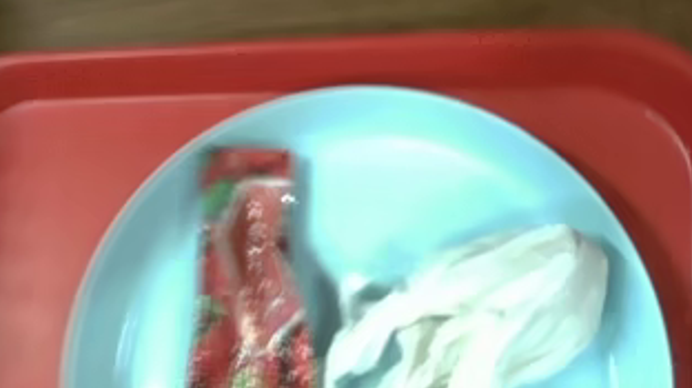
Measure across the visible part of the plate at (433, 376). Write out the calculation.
Actual size ≈ 18.6 cm
Endpoints: (63, 376), (670, 376)
Size in pixels = 670 - 63 = 607 px
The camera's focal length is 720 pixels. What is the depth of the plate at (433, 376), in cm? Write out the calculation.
Distance = focal length * actual size / size in pixels = 720 * 18.6 / 607 = 22.1 cm
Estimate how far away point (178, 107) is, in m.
0.273
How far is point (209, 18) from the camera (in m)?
0.280
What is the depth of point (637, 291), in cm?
20.4
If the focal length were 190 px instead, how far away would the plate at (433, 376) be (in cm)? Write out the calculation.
Distance = focal length * actual size / size in pixels = 190 * 18.6 / 607 = 5.8 cm
